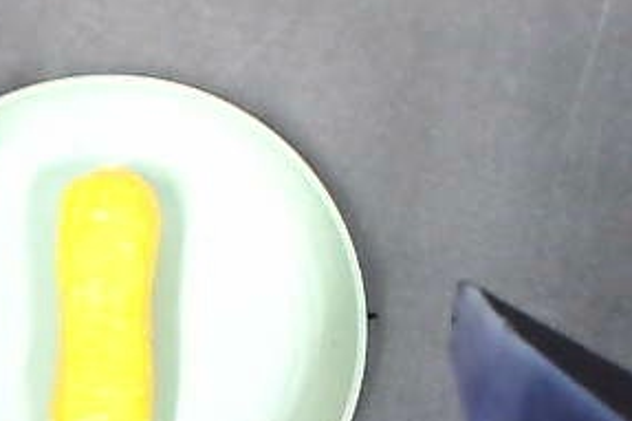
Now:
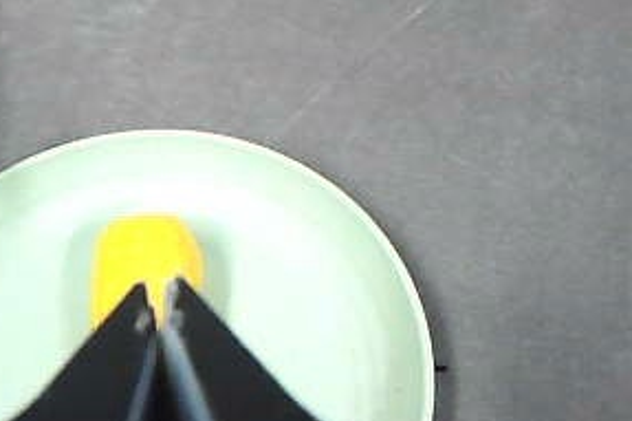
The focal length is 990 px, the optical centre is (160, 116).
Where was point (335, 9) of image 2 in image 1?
out of view
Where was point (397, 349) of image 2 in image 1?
[335, 304]
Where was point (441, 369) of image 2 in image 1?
[372, 317]
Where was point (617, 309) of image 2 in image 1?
[533, 264]
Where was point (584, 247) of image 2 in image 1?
[511, 202]
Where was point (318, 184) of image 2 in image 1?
[272, 140]
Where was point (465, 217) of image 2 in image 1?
[406, 166]
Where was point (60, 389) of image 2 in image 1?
on the gripper
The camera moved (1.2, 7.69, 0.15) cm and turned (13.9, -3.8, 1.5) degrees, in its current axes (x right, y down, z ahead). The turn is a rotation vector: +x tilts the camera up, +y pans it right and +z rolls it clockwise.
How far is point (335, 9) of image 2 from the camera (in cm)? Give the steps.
Same point in image 1: out of view, so can't triangulate
Depth ~ 47.2 cm
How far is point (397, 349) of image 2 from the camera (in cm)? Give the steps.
Same point in image 1: (335, 304)
Lens distortion: small
Without the rotation = (335, 304) rotated by (-13.9, 3.8, -1.5) degrees = (430, 569)
Disparity in y = 569 - 349 = 220 px
Pixels from centre = 569 - 116 = 453 px
Depth = (focal length * move down - pixels from centre * move ahead) / disparity = (990 * 7.69 - 453 * 0.15) / 220 = (7613.1 - 67.95) / 220 = 7545.15 / 220 = 34.3 cm
